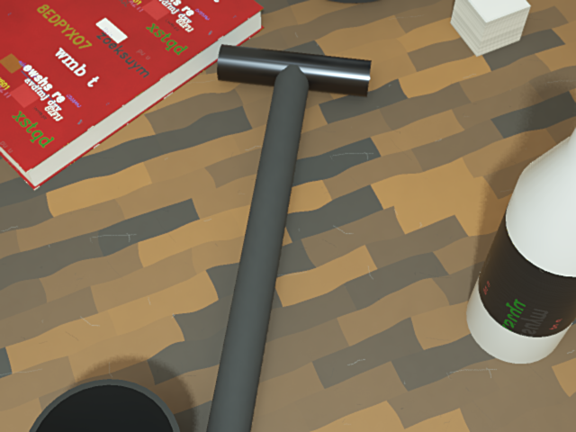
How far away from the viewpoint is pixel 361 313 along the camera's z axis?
543 millimetres

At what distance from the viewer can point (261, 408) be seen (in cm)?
51.0

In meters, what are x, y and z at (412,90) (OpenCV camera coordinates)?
(0.092, -0.093, 0.637)

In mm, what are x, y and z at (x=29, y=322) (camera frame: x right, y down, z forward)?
(-162, 67, 539)

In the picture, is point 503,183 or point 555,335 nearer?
point 555,335

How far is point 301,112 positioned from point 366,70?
58mm

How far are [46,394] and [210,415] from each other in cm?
10.3

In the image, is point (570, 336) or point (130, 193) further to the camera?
point (130, 193)

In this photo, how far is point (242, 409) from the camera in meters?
0.486

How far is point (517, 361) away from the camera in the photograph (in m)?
0.522

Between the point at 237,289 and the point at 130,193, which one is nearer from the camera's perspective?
the point at 237,289

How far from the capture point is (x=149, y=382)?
0.519 meters

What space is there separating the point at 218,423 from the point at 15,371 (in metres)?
0.135

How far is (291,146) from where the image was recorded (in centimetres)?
58.3

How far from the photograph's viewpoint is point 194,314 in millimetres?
542

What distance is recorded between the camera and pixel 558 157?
39.6 cm

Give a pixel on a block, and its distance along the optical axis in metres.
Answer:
[490, 22], 0.625 metres

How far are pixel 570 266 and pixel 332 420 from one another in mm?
171
